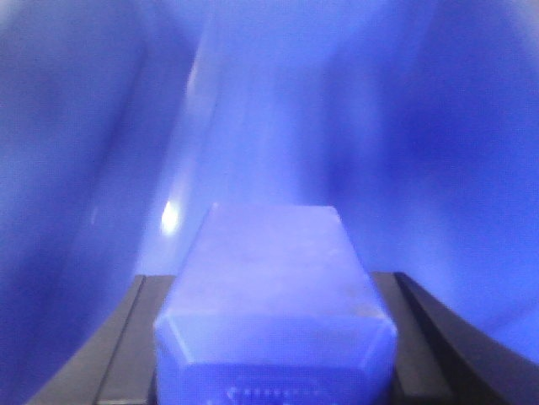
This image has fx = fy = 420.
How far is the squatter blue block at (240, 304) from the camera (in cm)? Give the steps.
Actual span ≈ 3.8 cm
Edges: (164, 304), (381, 304)
Span in pixels = 381 - 164 = 217 px
Depth = focal length · actual span / span in pixels = 420 · 3.8 / 217 = 7.4 cm
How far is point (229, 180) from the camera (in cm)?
38.2
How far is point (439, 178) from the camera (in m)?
0.375
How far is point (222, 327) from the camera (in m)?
0.070
